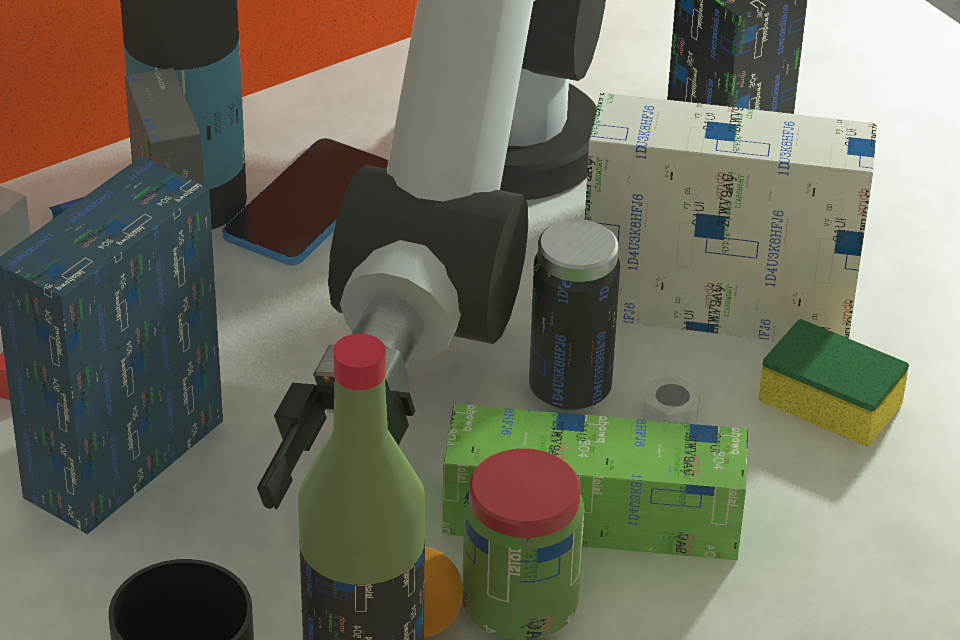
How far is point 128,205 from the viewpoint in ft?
5.584

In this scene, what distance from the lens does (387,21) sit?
7.853 feet

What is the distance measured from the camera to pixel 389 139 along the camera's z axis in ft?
6.975

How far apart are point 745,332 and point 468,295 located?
0.846ft

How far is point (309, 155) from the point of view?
2093 millimetres

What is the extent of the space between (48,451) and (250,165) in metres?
0.431

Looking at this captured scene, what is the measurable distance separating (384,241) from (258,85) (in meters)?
0.589

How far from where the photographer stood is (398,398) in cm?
171.1

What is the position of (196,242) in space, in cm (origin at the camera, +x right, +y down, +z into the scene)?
(-19.2, -5.2, 173.3)

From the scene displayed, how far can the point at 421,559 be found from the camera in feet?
5.078

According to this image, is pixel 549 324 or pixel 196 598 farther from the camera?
pixel 549 324

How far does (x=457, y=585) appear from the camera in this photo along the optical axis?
5.498 ft

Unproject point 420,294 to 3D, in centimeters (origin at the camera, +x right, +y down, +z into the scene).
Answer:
(-4.1, -1.8, 177.0)

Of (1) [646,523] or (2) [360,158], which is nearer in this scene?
(1) [646,523]

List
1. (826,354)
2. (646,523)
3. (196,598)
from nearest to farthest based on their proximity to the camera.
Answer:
(196,598)
(646,523)
(826,354)

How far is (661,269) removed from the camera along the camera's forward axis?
6.269 feet

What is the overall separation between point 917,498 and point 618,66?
1.858 ft
